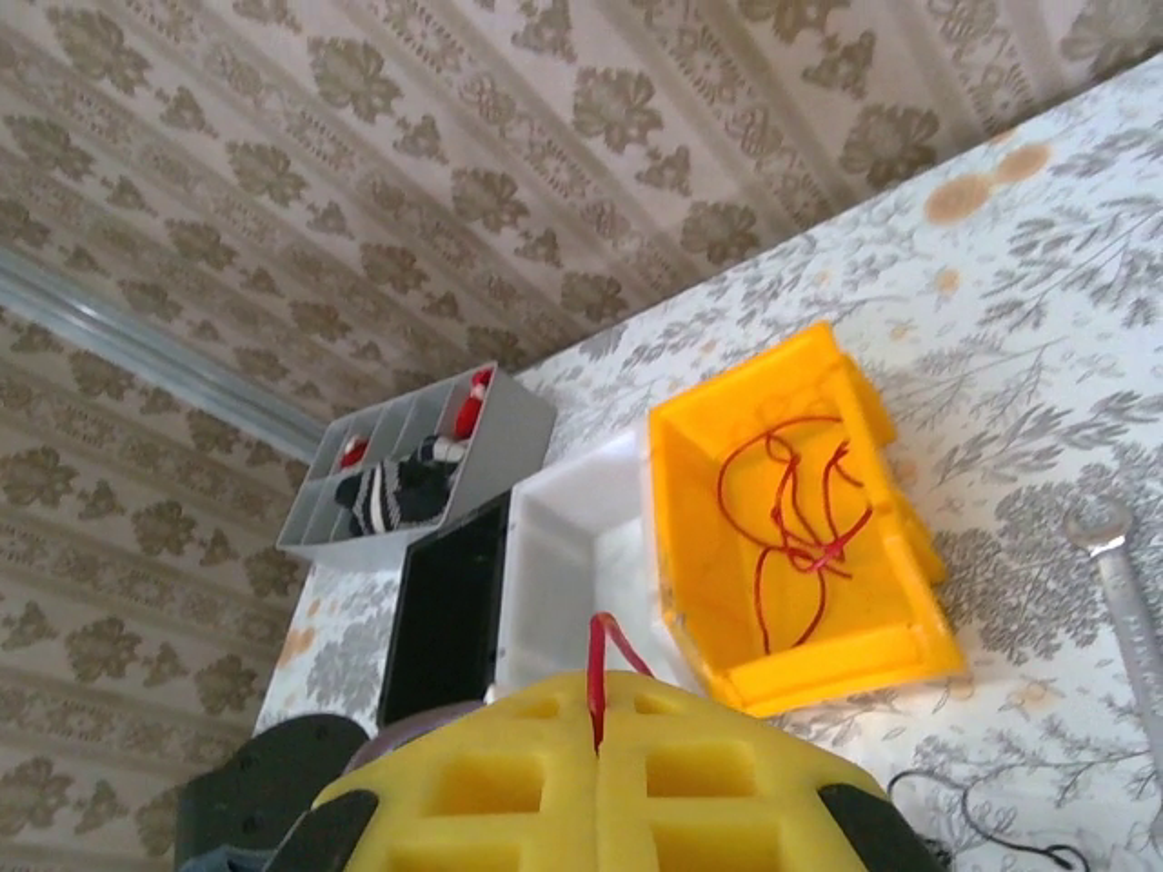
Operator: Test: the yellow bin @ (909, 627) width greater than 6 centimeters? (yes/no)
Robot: Yes
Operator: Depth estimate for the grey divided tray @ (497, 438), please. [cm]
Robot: 59.5 centimeters
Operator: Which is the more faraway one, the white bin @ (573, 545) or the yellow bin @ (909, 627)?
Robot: The white bin
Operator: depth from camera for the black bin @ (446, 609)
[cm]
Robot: 55.4 centimeters
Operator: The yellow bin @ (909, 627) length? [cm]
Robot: 18.1 centimeters
